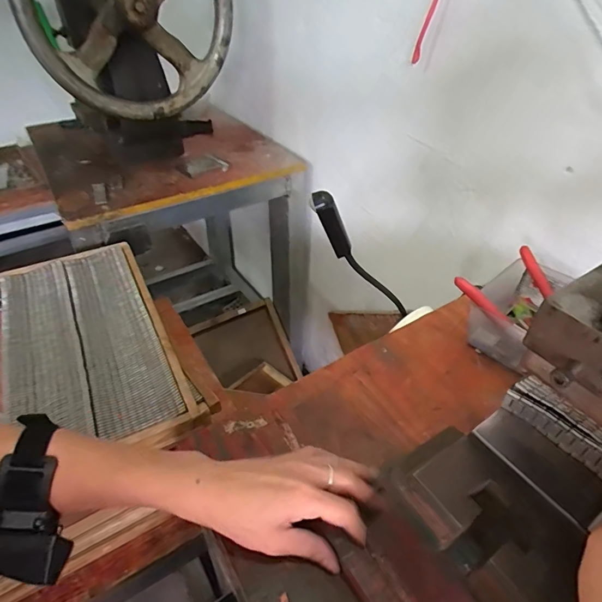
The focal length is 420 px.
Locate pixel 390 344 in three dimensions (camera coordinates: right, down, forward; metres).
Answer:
(0.106, 0.052, 0.502)

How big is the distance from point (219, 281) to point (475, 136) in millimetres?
1191

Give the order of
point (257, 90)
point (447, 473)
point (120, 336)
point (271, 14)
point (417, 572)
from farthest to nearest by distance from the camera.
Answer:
point (257, 90) → point (271, 14) → point (120, 336) → point (417, 572) → point (447, 473)

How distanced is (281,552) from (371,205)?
0.682 metres

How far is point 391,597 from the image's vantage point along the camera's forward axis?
0.300 m

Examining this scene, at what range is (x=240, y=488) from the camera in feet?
1.005

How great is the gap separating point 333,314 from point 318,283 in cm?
11.6

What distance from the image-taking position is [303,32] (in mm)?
813

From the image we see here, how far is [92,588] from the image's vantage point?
0.508 meters

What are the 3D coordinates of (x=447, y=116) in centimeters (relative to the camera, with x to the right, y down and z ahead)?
(21.9, -27.6, 63.2)

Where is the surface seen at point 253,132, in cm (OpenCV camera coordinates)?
(-12.0, -42.4, 106.1)

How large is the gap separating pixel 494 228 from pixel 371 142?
0.310 meters

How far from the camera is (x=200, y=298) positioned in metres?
1.497

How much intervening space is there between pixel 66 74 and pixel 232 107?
1.431 ft

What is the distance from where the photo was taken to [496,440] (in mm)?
289

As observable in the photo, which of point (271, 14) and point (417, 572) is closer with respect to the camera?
point (417, 572)

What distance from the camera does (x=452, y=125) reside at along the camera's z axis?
0.633 m

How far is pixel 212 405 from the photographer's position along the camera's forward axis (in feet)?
1.686

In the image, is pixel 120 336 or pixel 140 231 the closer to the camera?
pixel 120 336

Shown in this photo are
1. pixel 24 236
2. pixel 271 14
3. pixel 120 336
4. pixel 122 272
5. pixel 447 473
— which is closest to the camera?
pixel 447 473

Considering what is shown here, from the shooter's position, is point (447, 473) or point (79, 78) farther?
point (79, 78)

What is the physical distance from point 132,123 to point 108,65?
122 millimetres

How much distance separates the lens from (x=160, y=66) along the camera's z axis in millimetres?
793
